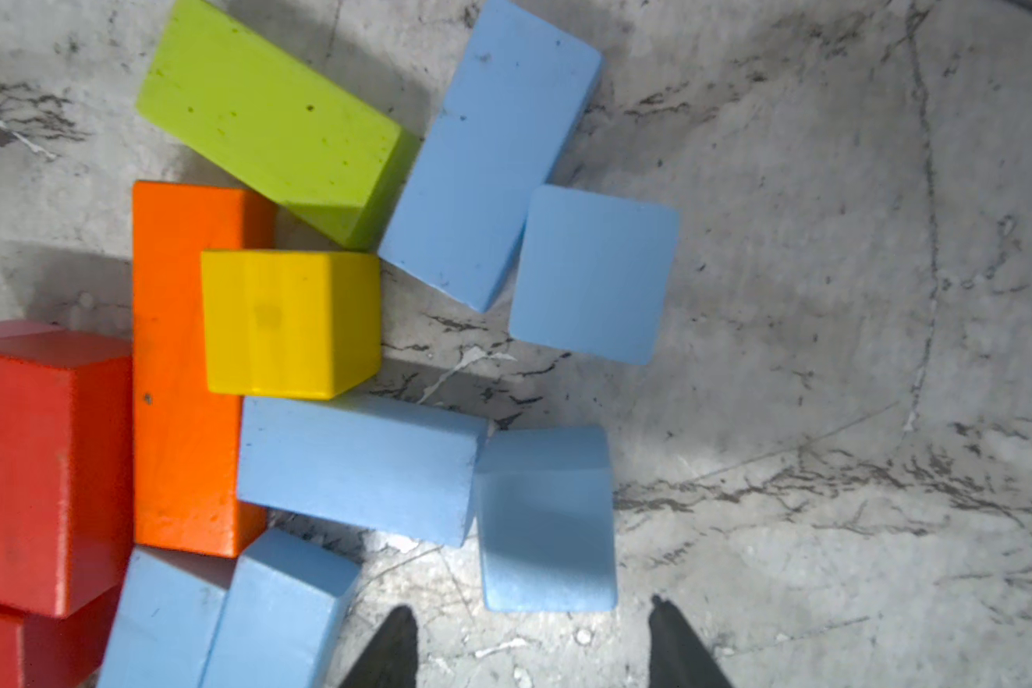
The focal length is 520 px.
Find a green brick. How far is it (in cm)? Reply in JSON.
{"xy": [228, 93], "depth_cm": 12.3}
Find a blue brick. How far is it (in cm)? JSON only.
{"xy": [525, 77], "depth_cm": 11.6}
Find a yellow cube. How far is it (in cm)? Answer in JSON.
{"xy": [291, 305], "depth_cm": 11.3}
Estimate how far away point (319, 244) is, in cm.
13.9
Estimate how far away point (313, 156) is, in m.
0.123
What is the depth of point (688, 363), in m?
0.135
